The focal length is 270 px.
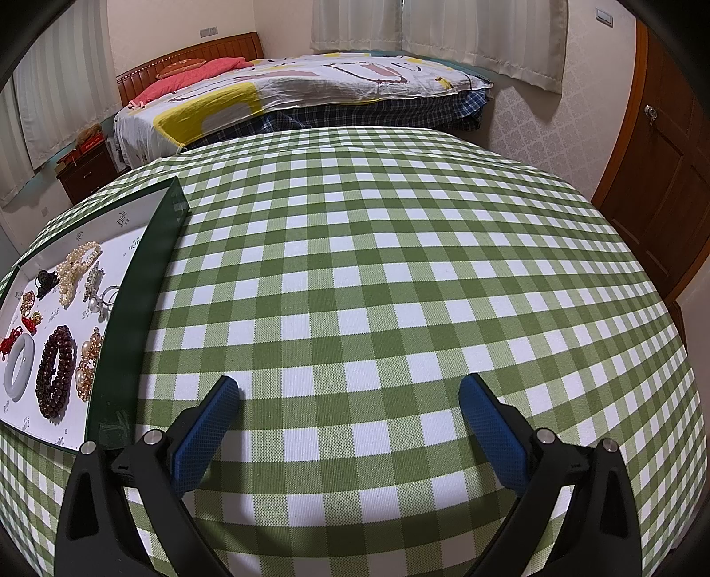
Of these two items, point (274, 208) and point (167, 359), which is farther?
point (274, 208)

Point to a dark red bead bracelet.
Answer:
[54, 370]

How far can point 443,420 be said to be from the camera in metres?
0.104

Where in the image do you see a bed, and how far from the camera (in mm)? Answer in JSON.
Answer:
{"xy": [310, 92], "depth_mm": 478}

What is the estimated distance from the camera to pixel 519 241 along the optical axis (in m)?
0.172

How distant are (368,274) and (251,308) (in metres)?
0.067

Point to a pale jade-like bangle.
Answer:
(19, 365)

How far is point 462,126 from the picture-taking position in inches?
43.68

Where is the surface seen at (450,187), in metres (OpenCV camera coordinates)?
(0.092, -0.103, 0.213)

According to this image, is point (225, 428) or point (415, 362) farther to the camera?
point (415, 362)

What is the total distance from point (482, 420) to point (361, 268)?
0.103 metres

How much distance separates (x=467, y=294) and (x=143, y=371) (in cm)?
18.8

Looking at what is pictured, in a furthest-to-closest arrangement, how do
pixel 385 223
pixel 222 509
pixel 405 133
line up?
pixel 405 133 → pixel 385 223 → pixel 222 509

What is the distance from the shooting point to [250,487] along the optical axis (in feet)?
0.288

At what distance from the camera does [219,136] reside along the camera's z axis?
0.411 metres

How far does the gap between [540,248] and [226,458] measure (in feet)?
0.790

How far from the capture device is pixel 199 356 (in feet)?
0.405

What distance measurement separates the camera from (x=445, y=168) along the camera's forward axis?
0.778ft

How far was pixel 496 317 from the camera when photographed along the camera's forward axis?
134mm

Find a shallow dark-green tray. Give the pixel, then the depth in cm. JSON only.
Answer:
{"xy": [132, 310], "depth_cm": 11.6}

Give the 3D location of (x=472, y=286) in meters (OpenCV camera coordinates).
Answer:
(0.073, -0.011, 0.147)
